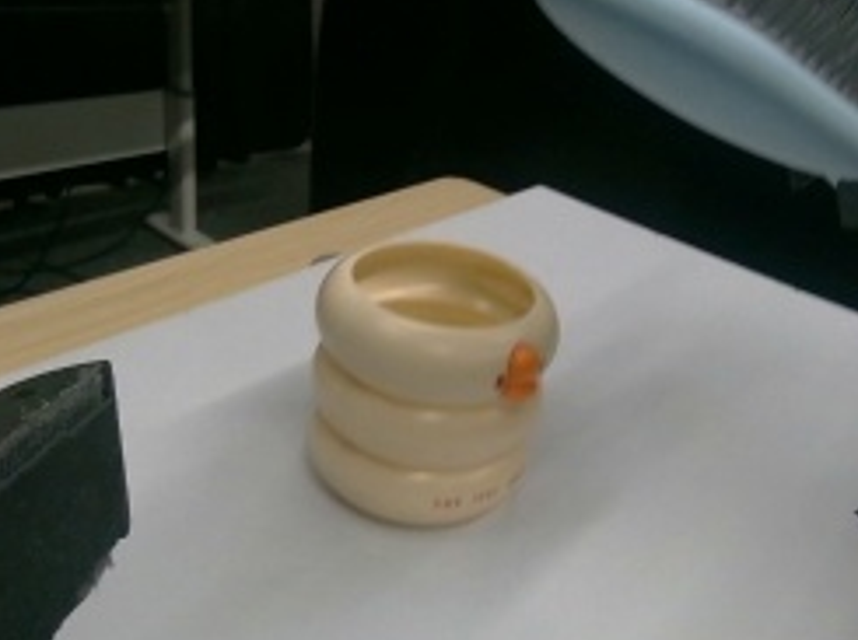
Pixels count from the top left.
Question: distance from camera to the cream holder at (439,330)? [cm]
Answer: It's 28.1 cm away.

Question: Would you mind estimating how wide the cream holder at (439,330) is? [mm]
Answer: Something like 91 mm.

